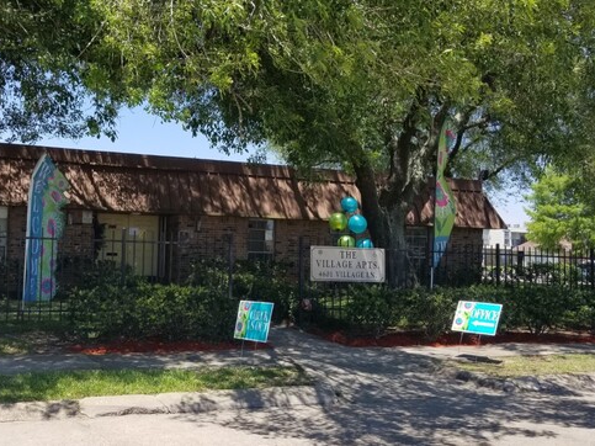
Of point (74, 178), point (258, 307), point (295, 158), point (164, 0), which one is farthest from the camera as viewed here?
point (74, 178)

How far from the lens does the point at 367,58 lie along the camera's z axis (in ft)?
28.2

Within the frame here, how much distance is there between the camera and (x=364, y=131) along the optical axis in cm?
1445

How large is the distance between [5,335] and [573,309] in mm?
10514

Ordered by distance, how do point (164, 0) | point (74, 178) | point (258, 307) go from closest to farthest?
1. point (164, 0)
2. point (258, 307)
3. point (74, 178)

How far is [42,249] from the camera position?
44.9 ft

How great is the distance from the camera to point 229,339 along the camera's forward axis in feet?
39.5

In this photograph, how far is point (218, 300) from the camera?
38.9ft

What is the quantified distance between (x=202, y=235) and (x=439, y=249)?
754cm

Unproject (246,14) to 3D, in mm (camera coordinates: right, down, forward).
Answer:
(-557, -2299, 8156)

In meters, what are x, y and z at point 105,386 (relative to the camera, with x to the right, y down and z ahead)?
(-2.20, 1.87, 8.45)

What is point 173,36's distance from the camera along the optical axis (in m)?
8.15

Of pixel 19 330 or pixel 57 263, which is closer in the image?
pixel 19 330

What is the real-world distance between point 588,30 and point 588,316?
581 centimetres

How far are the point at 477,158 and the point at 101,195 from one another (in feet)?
50.0

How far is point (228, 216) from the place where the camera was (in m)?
20.0

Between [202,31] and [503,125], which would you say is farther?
[503,125]

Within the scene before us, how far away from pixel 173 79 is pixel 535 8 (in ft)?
14.7

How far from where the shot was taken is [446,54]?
349 inches

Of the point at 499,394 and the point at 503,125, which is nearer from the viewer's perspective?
the point at 499,394

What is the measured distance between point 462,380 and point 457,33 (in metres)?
4.78

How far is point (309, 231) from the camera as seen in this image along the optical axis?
21.6 meters

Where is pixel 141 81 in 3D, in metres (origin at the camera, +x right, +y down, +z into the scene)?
(-1.93, -1.74, 9.13)
